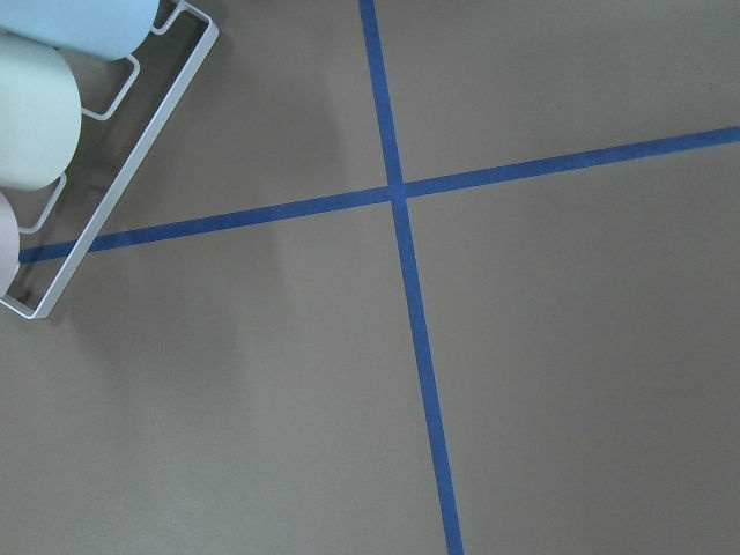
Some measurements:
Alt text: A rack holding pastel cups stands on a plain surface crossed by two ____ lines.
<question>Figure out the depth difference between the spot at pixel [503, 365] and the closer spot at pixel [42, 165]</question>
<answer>Approximately 3.0 in</answer>
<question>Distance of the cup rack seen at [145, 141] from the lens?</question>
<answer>Approximately 13.9 in</answer>
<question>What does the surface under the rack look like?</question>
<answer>Plain, flat and grey</answer>
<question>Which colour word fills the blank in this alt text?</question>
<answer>Blue</answer>
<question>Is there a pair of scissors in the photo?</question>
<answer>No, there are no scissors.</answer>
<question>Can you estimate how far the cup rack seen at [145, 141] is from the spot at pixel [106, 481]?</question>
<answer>Approximately 8.9 in</answer>
